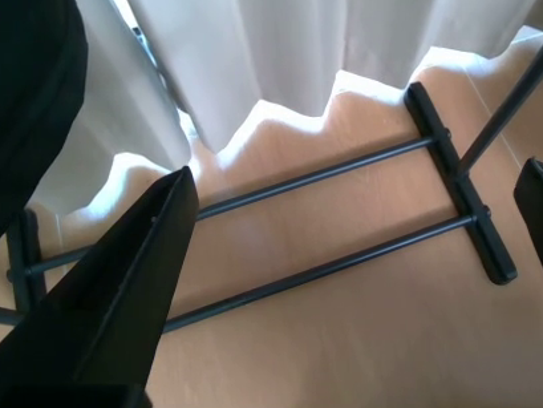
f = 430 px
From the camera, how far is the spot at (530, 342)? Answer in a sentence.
That's 674 mm.
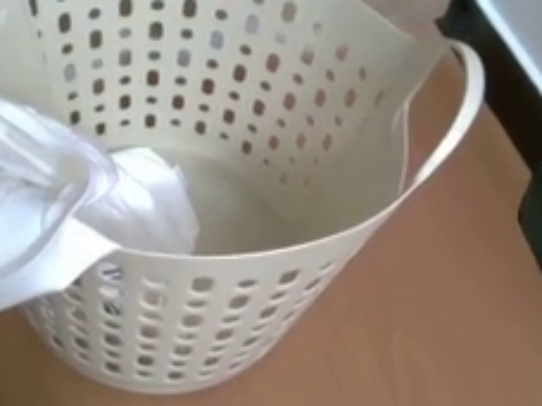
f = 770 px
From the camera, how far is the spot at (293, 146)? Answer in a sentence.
That's 910 mm.
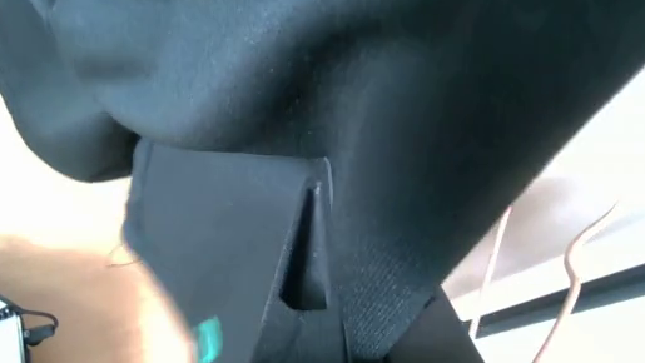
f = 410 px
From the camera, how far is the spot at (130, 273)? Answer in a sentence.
That's 1044 mm.
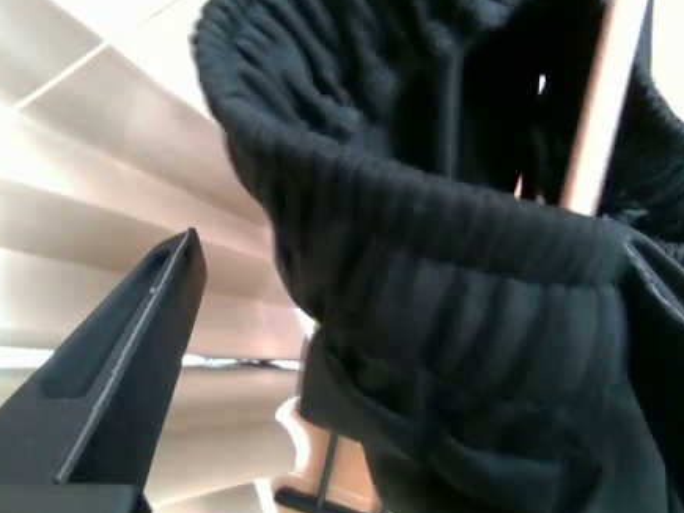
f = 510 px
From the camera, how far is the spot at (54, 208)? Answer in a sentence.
That's 646 mm.
